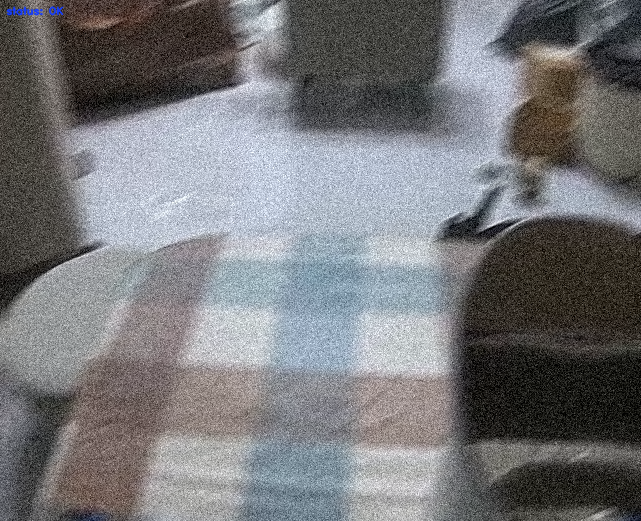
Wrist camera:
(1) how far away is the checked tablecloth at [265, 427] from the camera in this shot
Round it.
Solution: 15 in
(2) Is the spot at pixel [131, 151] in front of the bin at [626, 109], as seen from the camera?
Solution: no
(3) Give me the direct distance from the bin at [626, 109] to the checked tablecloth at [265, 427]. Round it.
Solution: 48 in
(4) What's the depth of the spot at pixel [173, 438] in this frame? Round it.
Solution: 14 in
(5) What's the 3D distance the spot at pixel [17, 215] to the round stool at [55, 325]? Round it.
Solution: 14 in
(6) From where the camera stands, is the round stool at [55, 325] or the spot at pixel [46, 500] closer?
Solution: the spot at pixel [46, 500]
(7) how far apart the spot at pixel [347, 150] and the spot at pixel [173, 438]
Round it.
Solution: 46 in
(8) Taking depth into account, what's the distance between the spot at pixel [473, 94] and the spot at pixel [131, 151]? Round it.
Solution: 41 in
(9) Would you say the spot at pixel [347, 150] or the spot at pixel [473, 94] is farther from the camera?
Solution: the spot at pixel [473, 94]
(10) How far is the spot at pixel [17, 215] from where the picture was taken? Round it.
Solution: 37 in
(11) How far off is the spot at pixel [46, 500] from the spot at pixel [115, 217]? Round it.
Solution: 39 in
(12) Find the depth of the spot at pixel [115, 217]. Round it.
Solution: 49 in
